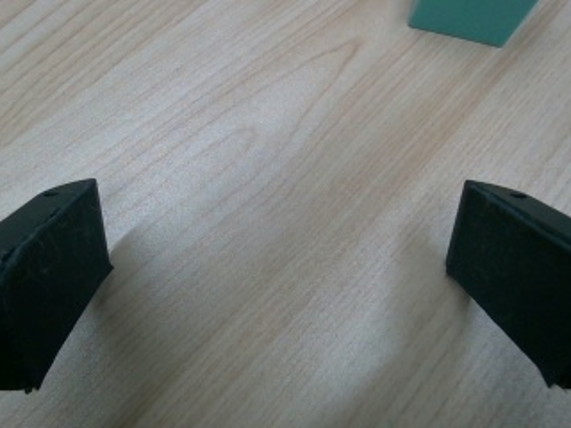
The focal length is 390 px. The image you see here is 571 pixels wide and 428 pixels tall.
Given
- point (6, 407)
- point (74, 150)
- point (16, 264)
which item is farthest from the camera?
point (74, 150)

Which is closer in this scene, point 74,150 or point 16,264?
point 16,264

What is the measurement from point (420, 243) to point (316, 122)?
0.148 feet

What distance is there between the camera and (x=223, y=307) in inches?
3.67

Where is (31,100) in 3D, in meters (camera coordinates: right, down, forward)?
(-0.077, -0.034, 0.111)

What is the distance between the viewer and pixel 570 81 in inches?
5.14

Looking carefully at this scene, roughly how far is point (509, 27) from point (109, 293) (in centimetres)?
14.2

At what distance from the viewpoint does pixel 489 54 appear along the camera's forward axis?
0.132 meters

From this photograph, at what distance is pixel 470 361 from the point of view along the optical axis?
0.094m

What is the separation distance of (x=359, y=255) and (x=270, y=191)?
0.029 metres

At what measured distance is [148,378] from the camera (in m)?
0.086

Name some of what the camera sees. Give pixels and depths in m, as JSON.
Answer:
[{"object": "teal brick", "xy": [468, 18], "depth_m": 0.128}]

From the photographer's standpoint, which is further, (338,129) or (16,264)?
(338,129)

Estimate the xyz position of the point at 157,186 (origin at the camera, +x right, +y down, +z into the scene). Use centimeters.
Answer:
(-3.5, -0.8, 10.4)

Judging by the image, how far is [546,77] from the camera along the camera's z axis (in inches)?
5.12

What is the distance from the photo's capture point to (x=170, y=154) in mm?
108

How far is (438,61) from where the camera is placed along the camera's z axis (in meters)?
0.129

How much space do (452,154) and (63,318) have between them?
107mm
